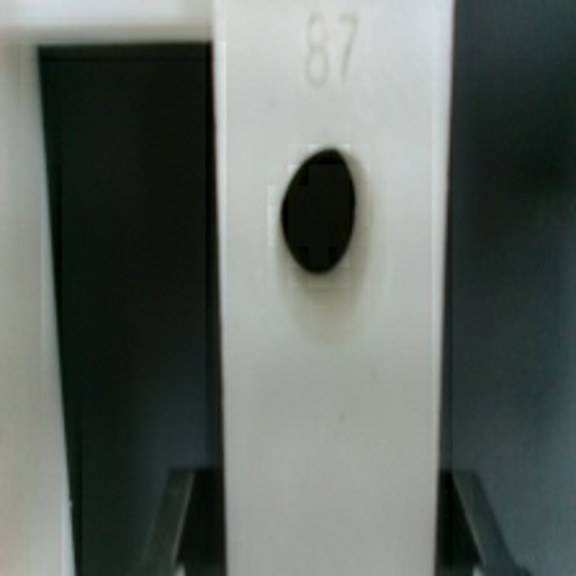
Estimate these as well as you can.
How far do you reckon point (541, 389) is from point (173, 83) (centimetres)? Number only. 8.4
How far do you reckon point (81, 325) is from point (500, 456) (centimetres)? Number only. 9.0
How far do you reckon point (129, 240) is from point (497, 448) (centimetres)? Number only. 8.2
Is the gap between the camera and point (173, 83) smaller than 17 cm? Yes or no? Yes
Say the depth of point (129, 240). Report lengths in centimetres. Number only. 8.4
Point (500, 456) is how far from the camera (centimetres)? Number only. 8.8
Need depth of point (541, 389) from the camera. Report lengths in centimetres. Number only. 8.6
